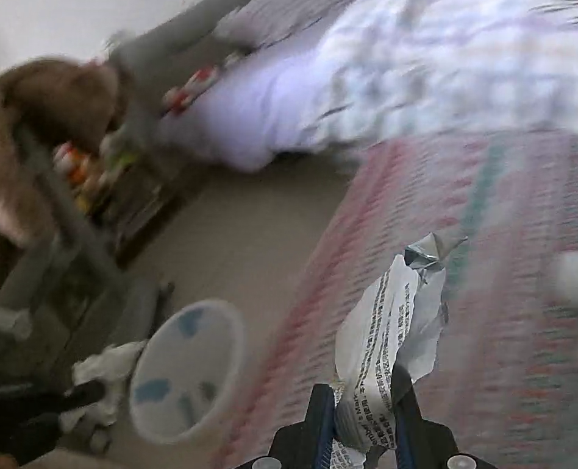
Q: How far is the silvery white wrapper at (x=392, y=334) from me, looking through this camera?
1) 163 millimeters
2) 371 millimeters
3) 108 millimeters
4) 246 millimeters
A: 3) 108 millimeters
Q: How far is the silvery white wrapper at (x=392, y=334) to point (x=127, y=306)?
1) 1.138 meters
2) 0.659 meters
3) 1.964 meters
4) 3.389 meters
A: 1) 1.138 meters
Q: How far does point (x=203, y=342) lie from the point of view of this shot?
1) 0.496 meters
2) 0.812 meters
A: 1) 0.496 meters
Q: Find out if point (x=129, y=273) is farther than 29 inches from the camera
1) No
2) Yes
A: 2) Yes
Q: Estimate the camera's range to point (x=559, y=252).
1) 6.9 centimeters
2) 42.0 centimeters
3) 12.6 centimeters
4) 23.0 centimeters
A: 4) 23.0 centimeters
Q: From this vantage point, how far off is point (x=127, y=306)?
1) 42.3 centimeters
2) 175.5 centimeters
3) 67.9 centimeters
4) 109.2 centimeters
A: 4) 109.2 centimeters
